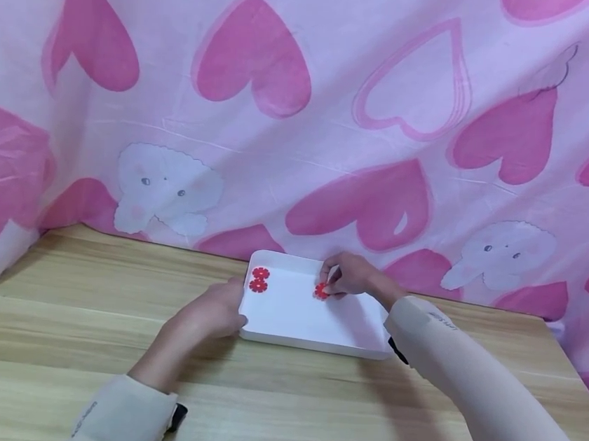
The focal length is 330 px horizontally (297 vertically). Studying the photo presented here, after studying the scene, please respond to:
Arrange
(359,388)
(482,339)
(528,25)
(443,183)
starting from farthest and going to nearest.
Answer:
(482,339) > (443,183) > (359,388) > (528,25)

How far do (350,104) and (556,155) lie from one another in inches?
12.93

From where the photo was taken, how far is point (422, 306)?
0.391m

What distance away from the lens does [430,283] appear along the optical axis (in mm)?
649

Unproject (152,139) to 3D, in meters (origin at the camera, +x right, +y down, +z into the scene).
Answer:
(-0.209, -0.131, 0.502)

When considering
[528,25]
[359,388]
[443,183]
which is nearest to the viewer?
[528,25]

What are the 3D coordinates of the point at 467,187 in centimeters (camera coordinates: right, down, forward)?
(28.4, -6.0, 52.0)

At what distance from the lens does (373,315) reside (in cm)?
58.0

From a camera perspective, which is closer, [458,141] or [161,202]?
[458,141]

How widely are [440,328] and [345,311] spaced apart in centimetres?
22.6

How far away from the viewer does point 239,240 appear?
0.595m

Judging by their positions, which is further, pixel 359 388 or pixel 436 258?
pixel 436 258

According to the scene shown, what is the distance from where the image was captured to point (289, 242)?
59.1 cm

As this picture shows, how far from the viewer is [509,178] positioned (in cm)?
50.2

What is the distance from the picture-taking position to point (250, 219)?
0.560 metres

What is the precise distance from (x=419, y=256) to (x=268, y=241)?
0.291 m

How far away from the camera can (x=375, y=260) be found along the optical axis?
615 mm

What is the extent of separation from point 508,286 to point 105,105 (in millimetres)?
780

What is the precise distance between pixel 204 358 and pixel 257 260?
22.4cm

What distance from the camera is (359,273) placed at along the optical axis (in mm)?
483

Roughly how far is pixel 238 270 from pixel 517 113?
0.525m

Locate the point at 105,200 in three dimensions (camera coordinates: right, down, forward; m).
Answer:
(-0.310, -0.035, 0.563)

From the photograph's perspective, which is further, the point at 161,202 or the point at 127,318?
the point at 161,202
